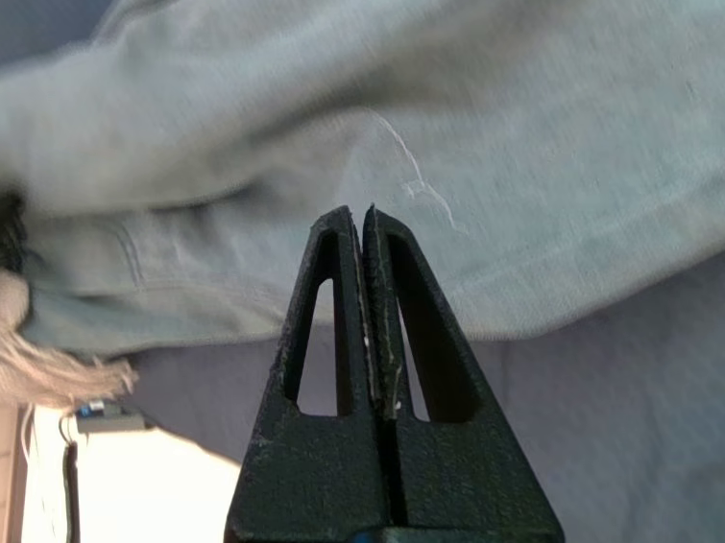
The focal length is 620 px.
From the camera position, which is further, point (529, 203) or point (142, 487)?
point (142, 487)

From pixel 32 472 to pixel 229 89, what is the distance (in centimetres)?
164.7

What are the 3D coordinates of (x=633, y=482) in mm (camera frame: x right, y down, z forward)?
(113, 89, 274)

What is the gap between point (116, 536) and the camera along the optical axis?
1.405m

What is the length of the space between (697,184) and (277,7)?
0.648ft

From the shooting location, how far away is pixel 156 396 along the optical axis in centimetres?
42.6

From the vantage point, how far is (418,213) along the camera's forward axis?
27.1cm

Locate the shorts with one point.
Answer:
(502, 75)

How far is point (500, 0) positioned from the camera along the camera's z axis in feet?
0.838

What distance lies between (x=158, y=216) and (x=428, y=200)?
158 millimetres

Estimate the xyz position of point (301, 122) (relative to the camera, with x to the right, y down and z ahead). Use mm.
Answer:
(-30, -70, 285)

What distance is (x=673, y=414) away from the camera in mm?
263

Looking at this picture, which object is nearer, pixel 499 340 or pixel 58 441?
pixel 499 340

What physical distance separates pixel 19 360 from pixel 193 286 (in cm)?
13.0

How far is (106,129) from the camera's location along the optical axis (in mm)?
298

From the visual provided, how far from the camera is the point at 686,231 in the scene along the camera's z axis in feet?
0.756

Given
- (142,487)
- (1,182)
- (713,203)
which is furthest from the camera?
(142,487)

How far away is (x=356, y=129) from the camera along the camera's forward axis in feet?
0.922
